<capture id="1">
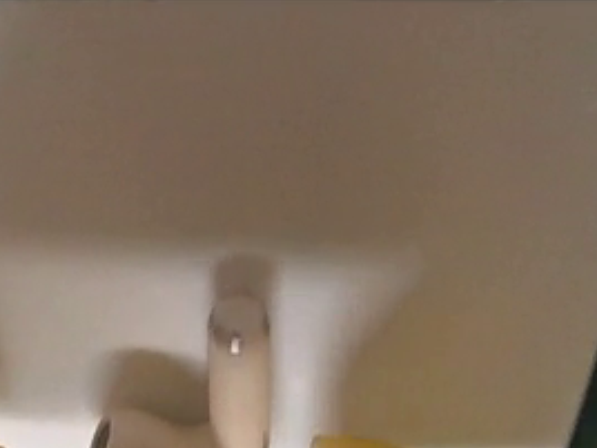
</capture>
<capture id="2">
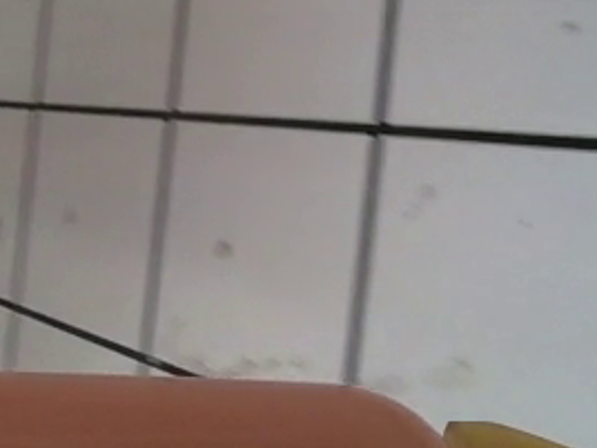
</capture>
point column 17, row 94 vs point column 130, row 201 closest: point column 130, row 201
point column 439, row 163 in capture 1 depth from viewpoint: 8 cm
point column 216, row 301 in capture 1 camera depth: 9 cm
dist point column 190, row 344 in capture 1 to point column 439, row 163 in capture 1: 3 cm
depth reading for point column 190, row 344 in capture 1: 9 cm
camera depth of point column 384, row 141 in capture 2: 29 cm
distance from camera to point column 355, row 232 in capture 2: 30 cm
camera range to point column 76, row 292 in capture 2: 39 cm
